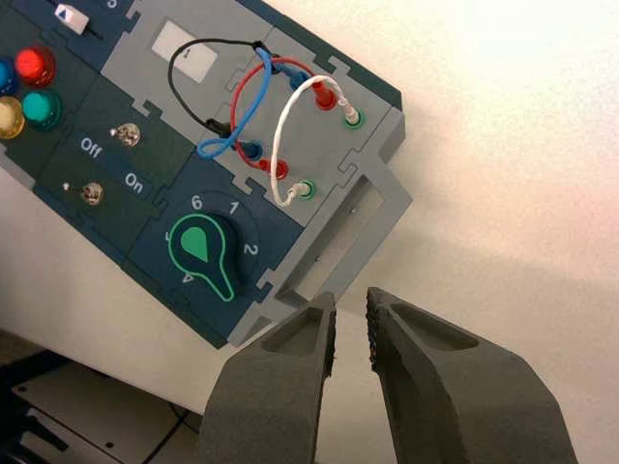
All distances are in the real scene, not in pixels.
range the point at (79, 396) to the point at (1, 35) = 367 mm.
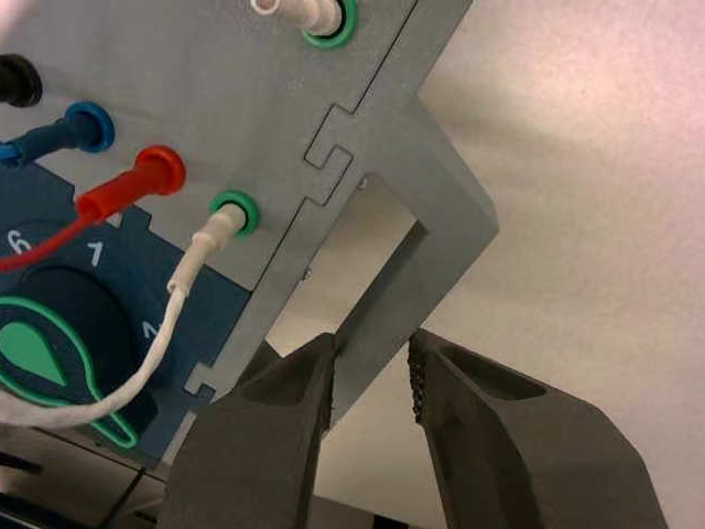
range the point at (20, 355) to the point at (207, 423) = 105 mm.
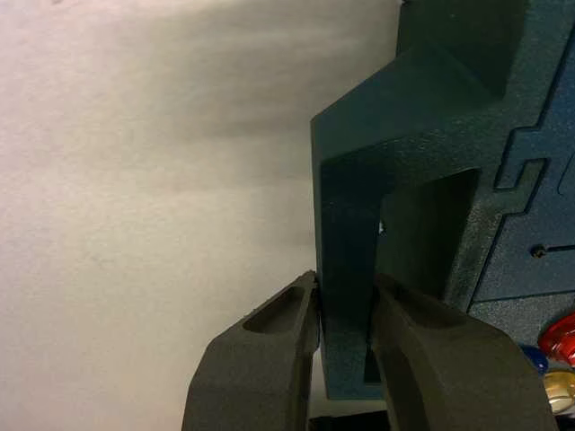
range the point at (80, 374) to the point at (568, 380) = 319 mm.
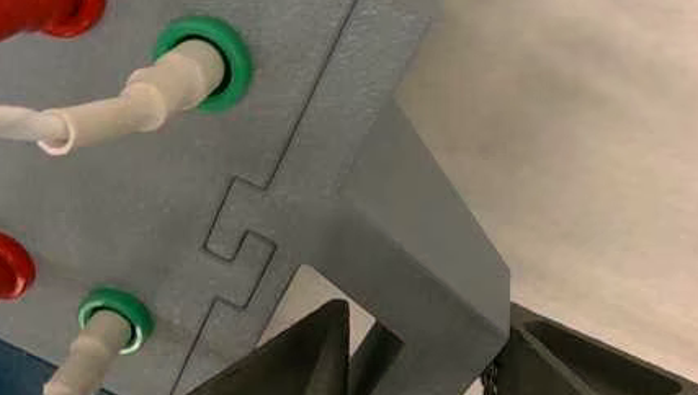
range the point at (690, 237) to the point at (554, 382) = 131 mm.
